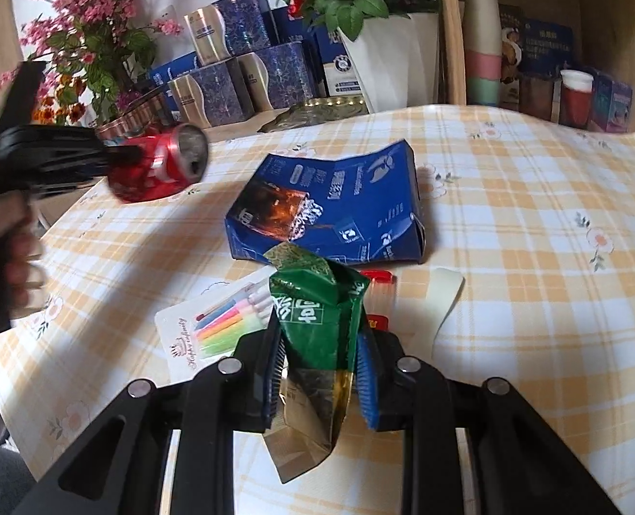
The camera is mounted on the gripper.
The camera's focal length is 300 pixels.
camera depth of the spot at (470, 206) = 0.24 m
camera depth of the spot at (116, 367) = 0.18 m
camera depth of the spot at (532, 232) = 0.20 m
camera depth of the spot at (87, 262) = 0.31 m
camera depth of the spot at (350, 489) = 0.11 m
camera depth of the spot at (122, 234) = 0.33 m
